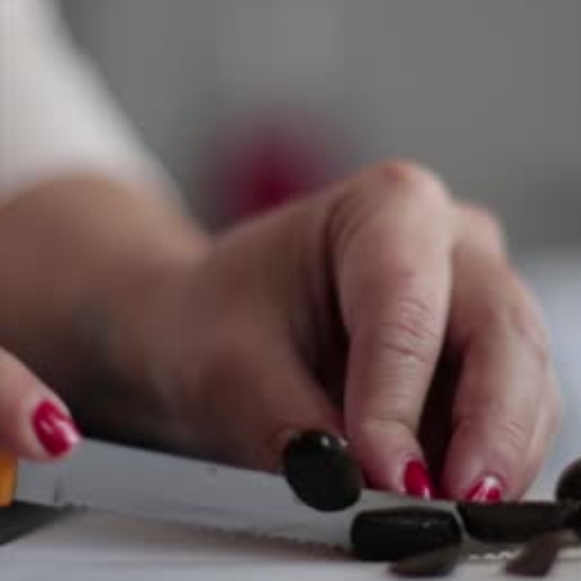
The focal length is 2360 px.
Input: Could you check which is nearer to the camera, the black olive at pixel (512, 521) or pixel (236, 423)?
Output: The black olive at pixel (512, 521).
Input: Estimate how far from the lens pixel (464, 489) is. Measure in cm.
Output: 54cm.
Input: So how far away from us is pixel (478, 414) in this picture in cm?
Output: 56cm.
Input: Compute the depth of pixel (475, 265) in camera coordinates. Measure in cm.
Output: 62cm.
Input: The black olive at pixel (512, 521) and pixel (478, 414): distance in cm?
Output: 7cm.
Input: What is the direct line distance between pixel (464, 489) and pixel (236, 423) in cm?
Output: 11cm.
